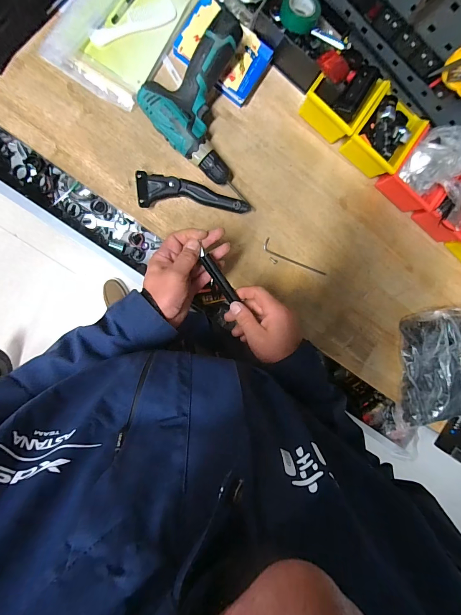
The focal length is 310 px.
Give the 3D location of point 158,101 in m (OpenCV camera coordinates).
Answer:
(-0.113, -0.325, 0.485)

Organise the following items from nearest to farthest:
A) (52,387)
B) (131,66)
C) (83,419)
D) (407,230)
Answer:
1. (83,419)
2. (52,387)
3. (131,66)
4. (407,230)

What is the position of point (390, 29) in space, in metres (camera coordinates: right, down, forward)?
(0.250, -0.435, 0.480)

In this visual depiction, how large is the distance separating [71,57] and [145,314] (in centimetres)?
43.9

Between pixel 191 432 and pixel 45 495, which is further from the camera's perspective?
pixel 191 432

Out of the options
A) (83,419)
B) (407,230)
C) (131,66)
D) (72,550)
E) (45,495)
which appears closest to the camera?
(72,550)

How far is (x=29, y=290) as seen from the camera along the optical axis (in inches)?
51.11

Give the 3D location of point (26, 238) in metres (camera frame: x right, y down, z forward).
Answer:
(-0.830, -0.282, 1.251)

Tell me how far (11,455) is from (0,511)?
0.036 metres

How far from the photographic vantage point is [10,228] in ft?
4.028

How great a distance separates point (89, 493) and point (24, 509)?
39mm

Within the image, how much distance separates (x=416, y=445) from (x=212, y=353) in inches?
24.42

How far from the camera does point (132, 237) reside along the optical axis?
690 millimetres

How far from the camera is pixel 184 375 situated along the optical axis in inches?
12.04

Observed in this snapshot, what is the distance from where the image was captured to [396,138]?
537mm

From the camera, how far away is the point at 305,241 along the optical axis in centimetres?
61.2

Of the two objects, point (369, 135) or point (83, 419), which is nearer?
point (83, 419)

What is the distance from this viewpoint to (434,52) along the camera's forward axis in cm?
47.3

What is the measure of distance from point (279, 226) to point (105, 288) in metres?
0.946

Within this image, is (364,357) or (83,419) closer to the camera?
(83,419)

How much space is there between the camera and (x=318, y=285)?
2.059ft

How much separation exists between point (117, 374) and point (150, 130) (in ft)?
1.440

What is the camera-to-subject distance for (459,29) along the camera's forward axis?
0.435m
